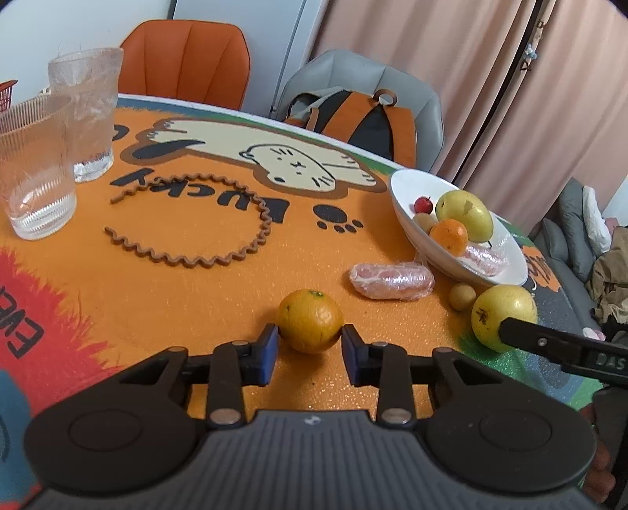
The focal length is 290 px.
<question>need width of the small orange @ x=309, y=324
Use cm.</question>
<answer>Maybe 3 centimeters.</answer>
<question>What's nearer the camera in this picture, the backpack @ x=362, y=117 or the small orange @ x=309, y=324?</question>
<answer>The small orange is the nearer one.</answer>
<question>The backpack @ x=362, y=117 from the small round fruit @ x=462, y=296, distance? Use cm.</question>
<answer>Around 59 centimeters, point to point.</answer>
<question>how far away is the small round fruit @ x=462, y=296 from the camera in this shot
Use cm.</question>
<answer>The depth is 24 centimeters.</answer>
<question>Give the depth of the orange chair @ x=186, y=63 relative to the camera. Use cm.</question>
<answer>Approximately 74 centimeters.</answer>
